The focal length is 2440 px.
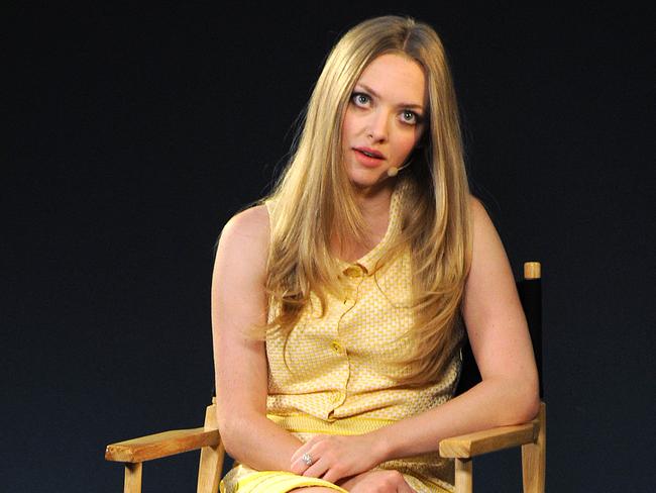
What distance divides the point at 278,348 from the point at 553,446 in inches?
73.2

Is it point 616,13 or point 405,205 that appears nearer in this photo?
point 405,205

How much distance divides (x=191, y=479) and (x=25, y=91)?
1258mm

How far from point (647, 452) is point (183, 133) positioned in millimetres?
1663

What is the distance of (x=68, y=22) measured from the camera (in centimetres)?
717

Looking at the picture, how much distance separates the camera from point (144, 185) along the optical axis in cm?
715

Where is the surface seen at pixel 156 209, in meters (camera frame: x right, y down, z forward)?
(-0.50, -0.11, 7.16)

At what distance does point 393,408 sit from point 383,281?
26cm

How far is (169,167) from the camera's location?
7141 mm

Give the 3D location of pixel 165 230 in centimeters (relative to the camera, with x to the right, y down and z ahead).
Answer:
(-48, -5, 717)

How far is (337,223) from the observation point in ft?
16.3

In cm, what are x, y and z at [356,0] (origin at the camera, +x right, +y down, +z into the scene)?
(8, -69, 687)

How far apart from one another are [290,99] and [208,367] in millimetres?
841

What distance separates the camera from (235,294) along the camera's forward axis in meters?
4.92

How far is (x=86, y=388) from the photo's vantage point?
727 centimetres

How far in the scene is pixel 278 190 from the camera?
17.2 feet

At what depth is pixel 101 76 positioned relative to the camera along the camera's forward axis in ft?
23.5

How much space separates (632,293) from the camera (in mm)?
6520

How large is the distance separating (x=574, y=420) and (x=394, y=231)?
1.74 metres

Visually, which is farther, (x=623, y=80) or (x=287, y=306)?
(x=623, y=80)

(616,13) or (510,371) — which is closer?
(510,371)
